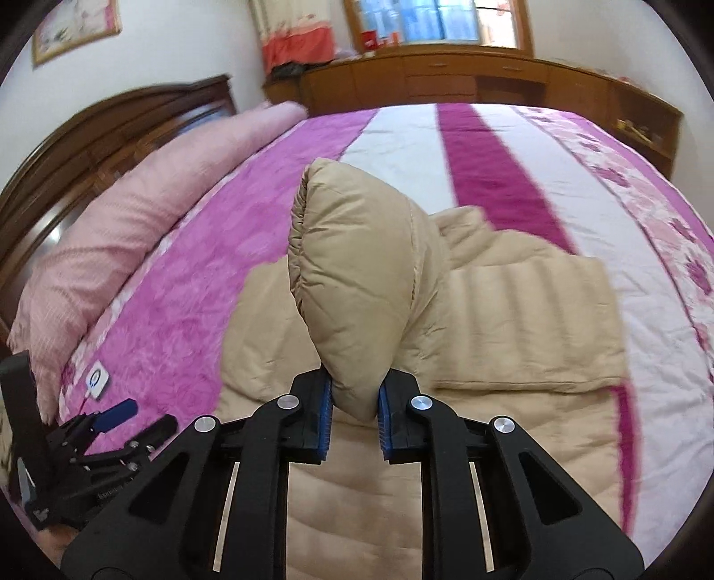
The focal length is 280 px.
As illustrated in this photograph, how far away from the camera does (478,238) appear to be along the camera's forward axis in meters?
0.32

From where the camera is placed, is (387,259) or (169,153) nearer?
(387,259)

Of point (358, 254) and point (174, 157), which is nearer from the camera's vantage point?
point (358, 254)

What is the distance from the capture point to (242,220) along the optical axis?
57.1 centimetres

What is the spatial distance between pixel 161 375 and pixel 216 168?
0.73 metres

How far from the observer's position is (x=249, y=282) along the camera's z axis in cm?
34.5

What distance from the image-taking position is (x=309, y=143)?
91.7cm

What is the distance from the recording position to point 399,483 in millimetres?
172

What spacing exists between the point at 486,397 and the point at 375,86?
2107mm

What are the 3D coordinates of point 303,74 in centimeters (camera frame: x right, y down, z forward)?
(-38.8, -163.8, 161.2)

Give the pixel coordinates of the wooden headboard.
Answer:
(112, 130)

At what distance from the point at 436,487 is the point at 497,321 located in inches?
8.75

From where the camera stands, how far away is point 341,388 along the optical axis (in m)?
0.09

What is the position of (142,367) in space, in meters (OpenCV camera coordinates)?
(-0.349, 0.135, 0.334)

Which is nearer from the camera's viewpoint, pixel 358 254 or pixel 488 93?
pixel 358 254

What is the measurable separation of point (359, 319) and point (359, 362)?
0.01 meters

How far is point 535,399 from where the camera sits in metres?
0.18

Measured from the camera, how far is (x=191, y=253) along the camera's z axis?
0.54m
